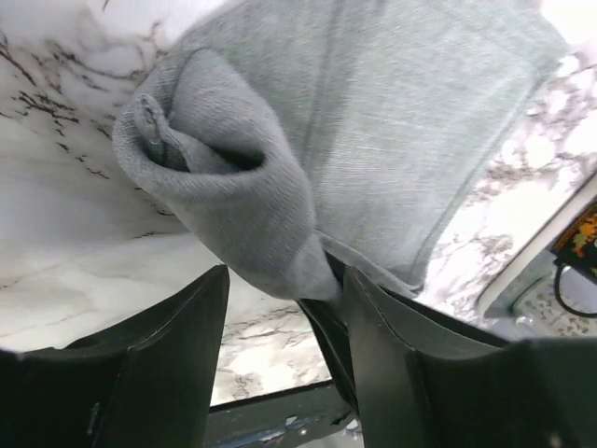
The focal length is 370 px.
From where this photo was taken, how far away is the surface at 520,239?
That's 44.5 centimetres.
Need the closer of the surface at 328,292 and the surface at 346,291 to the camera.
Pretty sure it's the surface at 346,291.
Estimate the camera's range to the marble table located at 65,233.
Maybe 12.8 centimetres.
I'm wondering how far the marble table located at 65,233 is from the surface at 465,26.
I'd say 19.2 centimetres.
